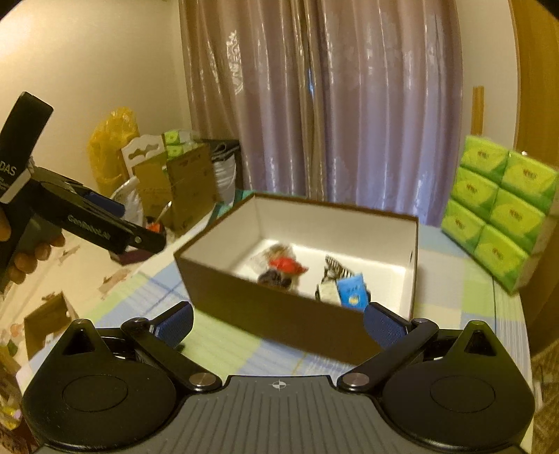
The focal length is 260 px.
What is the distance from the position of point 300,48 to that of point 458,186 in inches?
47.63

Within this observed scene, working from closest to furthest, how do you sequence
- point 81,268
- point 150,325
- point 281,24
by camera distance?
point 150,325
point 81,268
point 281,24

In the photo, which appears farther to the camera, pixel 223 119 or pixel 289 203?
pixel 223 119

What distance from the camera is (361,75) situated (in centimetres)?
117.3

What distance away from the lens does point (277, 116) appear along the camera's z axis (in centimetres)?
148.6

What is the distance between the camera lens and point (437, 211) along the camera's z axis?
1314mm

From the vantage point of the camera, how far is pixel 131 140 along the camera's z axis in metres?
1.312

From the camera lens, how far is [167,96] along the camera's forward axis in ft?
5.363

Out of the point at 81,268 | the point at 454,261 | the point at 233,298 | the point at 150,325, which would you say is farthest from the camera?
the point at 81,268

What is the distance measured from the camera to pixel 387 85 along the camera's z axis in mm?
1099

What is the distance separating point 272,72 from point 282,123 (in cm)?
33.4

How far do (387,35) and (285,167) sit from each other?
3.428 feet

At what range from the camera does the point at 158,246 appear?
0.225 m

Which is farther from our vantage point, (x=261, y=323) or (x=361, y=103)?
(x=361, y=103)

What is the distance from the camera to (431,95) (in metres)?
1.000

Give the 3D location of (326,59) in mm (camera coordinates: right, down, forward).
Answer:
(262, -1002, 1164)

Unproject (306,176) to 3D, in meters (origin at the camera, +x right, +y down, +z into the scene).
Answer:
(0.175, -0.414, 1.620)

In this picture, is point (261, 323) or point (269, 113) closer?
point (261, 323)

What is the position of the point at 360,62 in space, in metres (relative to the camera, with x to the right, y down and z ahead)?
(0.441, -0.979, 1.131)

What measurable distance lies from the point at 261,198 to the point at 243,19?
1509 mm

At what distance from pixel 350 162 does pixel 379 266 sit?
113.7 cm

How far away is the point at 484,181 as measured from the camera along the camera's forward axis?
1.384 feet

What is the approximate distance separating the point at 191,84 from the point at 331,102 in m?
1.095
